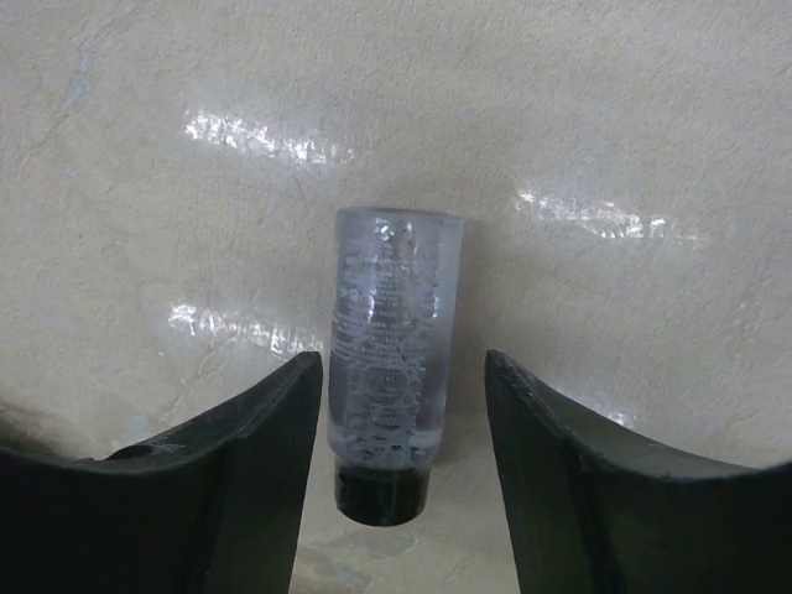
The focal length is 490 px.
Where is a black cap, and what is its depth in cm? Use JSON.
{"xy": [375, 498], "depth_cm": 13.7}
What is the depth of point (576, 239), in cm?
15.0
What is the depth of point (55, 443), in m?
0.19
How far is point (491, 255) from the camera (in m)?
0.15
